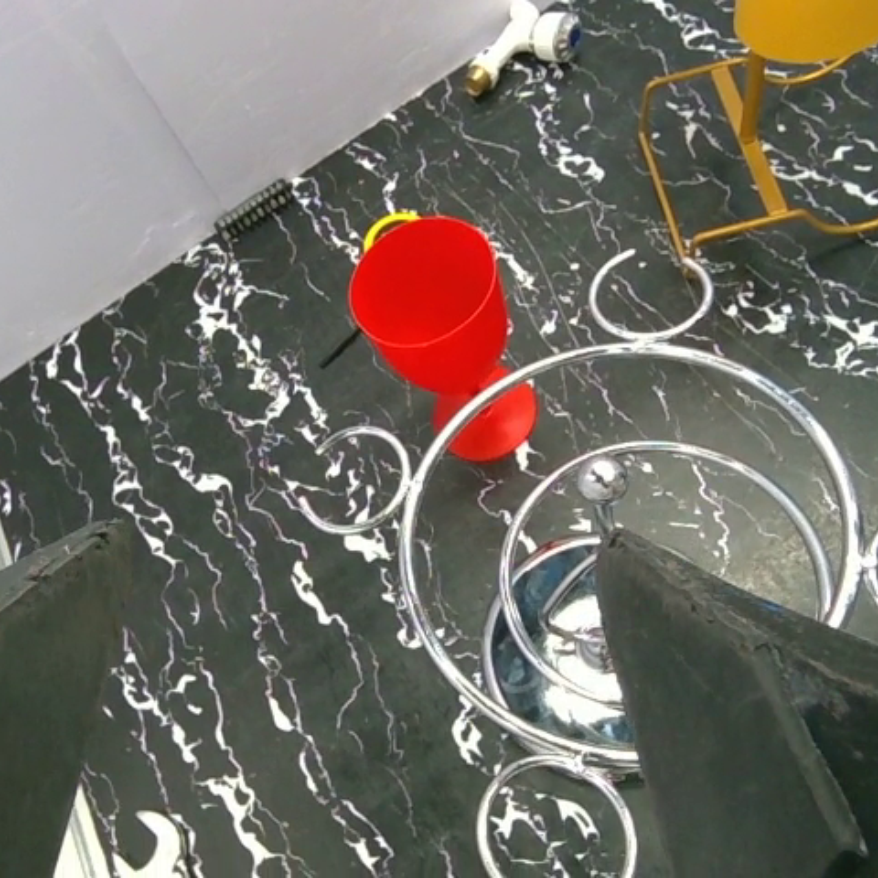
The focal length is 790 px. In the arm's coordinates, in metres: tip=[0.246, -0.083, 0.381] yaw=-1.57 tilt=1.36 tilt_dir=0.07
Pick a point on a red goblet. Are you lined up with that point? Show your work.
Red goblet: at (427, 291)
Where the gripper would land if lowered straight down: (544, 747)
Offset right in the image ≈ -0.035 m
Offset up in the image ≈ 0.247 m
Image right, in the arm's axes = (cos(yaw), sin(yaw)) = (cos(-1.57), sin(-1.57)) = (0.001, -1.000)
Image up, in the arm's axes = (-sin(yaw), cos(yaw)) = (1.000, 0.001)
Move = offset right * image right + offset up * image up = -0.035 * (0.001, -1.000) + 0.247 * (1.000, 0.001) = (0.247, 0.035) m
Target = tip + move = (0.246, -0.083) + (0.247, 0.035) = (0.493, -0.048) m
Length of the move = sqrt(0.247^2 + 0.035^2) = 0.249 m
Lined up (within 0.02 m)? 0.249 >= 0.02, so no
